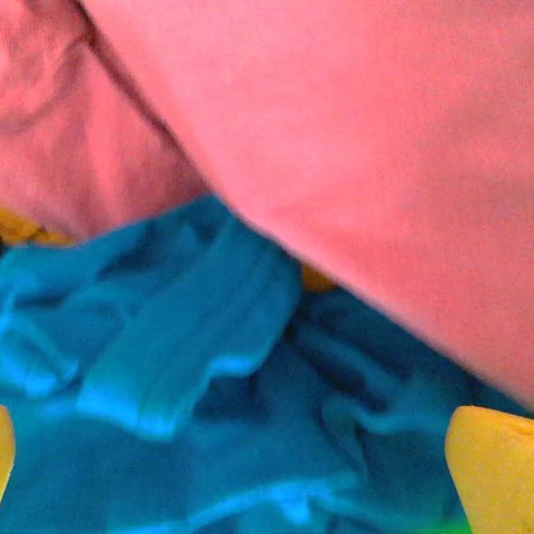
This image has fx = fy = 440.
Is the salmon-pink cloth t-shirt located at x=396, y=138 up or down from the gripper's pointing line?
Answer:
Up
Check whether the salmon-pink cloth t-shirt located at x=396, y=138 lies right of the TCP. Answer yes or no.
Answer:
Yes
